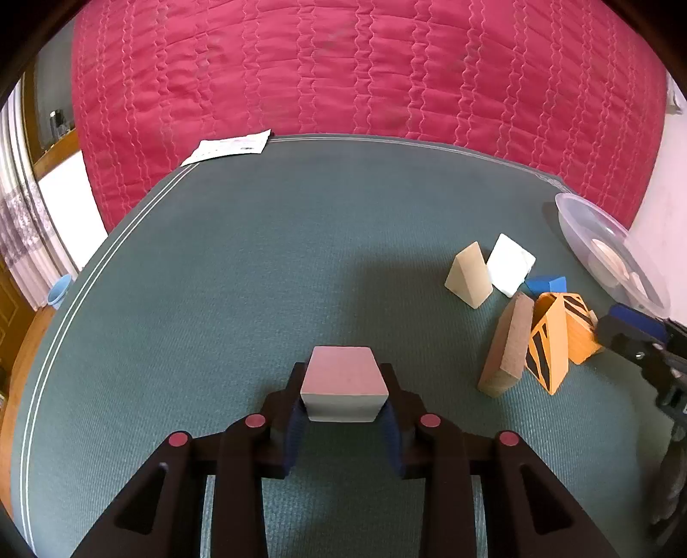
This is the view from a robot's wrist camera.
Prompt: What's the distance to the pale pink block near <343, 382> from the camera position?
A) 0.046 m
B) 0.095 m
C) 0.022 m
Response: B

Prompt: Please estimate how far the tan slab near <506, 343> lies from the orange black-striped block near <553, 339>.
A) 0.016 m
B) 0.076 m
C) 0.008 m
D) 0.035 m
Response: D

Prompt: Which one's nearer, the table near <214, 257> or the cream wedge near <469, 274>?
A) the cream wedge
B) the table
Response: A

Prompt: Less than 0.09 m between the lens and the white block near <510, 263>?
A) No
B) Yes
Response: A

Prompt: Distance of the blue block near <548, 285> from the lens?
A) 0.247 m
B) 0.156 m
Response: B

Prompt: Give me the range from the camera to the paper near <230, 145>.
A) 0.365 m
B) 1.040 m
C) 0.616 m
D) 0.216 m
Response: A

